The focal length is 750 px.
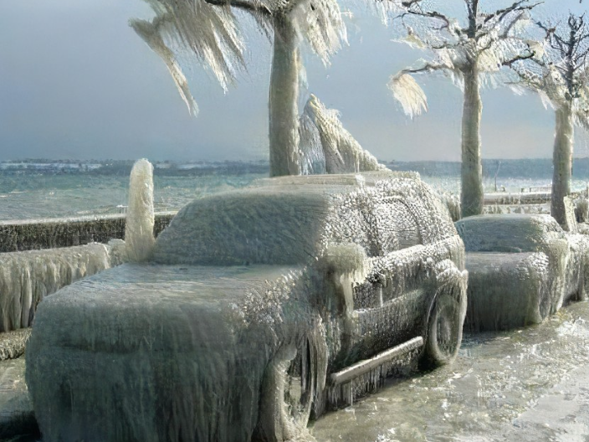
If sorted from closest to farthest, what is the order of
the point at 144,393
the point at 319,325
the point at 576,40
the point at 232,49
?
the point at 144,393 → the point at 319,325 → the point at 232,49 → the point at 576,40

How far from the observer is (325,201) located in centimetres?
529

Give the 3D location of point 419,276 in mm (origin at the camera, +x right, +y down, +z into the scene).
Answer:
(987, 439, 5897)

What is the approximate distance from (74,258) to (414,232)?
3.51 meters

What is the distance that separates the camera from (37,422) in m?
4.35

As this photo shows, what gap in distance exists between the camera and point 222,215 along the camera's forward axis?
5362 mm

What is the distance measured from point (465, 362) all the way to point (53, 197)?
4383 centimetres

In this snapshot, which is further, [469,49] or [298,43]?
[469,49]

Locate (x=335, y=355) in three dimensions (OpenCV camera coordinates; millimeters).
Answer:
(262, 866, 4823)

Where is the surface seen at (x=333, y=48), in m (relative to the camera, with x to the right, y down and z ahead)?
(0.56, -2.50, 10.86)

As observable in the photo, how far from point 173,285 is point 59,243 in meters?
5.86

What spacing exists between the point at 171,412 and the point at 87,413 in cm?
45

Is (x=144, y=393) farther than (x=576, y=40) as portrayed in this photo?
No

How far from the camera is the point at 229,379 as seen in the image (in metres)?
3.94

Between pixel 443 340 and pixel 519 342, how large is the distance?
1538 mm

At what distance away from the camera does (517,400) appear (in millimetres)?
5522

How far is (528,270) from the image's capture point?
8.37m

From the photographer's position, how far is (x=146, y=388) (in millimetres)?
3877

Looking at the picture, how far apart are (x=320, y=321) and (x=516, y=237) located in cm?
533

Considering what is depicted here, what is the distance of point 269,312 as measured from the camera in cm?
422

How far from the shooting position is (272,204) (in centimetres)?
534

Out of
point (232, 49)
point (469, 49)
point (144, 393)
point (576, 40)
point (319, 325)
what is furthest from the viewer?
point (576, 40)
